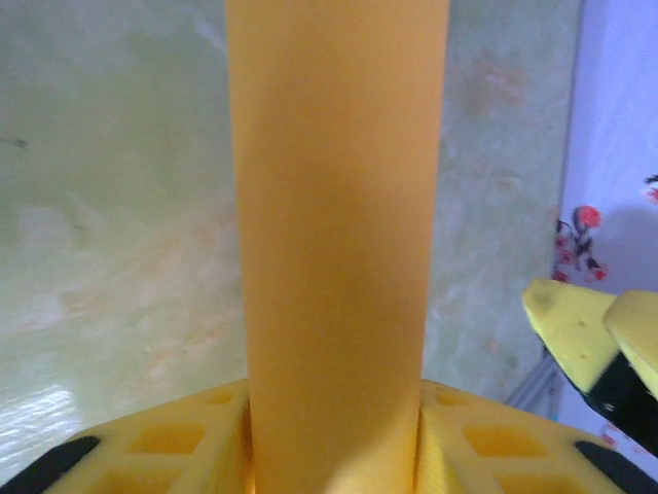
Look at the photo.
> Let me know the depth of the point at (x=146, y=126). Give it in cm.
Approximately 13.9 centimetres
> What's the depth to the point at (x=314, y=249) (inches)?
Approximately 2.5 inches
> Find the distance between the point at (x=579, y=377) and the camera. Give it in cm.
Approximately 21.1 centimetres
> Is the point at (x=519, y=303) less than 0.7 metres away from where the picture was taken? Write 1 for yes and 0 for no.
1
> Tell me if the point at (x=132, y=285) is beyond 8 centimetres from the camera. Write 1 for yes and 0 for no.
1
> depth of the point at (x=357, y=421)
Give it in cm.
Approximately 6.9 centimetres
